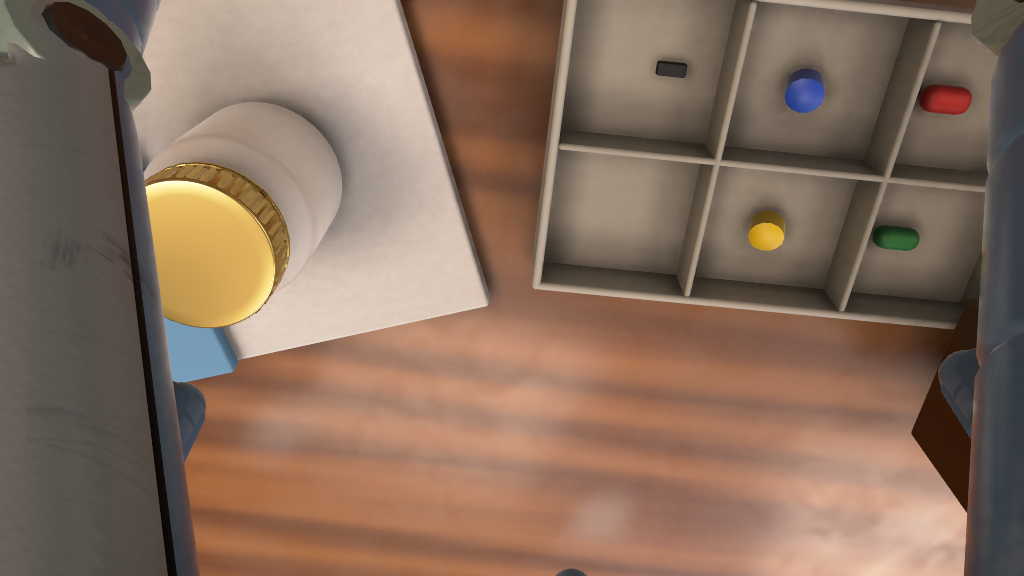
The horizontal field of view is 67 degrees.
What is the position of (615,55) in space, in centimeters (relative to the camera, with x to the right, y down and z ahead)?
(4.5, -10.1, 33.5)

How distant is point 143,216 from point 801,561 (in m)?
0.49

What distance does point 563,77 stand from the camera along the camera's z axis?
0.32 metres

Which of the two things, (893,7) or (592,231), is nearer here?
(893,7)

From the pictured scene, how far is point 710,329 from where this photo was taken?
0.40 m

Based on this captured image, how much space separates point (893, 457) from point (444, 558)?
27.2cm

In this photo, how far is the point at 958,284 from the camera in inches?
15.05

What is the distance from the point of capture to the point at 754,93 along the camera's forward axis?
34.1 centimetres

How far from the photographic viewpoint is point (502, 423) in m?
0.43

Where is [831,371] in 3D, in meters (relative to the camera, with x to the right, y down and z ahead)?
(0.171, 0.045, 0.412)

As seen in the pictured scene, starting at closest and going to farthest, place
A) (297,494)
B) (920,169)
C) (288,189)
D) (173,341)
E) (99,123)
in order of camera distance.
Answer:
1. (99,123)
2. (288,189)
3. (920,169)
4. (173,341)
5. (297,494)

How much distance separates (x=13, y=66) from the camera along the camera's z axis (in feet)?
0.20

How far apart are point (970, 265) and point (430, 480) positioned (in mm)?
309

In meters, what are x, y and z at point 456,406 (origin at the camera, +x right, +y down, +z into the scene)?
(-0.031, 0.066, 0.427)

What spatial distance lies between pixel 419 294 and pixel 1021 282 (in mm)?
341

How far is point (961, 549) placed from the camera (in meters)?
0.47

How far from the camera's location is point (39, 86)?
0.203 feet

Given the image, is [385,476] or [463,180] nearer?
[463,180]

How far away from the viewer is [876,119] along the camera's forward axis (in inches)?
13.60

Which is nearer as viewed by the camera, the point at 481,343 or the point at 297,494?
the point at 481,343

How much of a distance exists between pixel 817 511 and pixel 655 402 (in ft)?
0.42

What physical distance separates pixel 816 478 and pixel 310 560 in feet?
1.02

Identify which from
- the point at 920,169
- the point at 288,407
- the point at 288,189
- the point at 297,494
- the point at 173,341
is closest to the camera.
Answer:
the point at 288,189
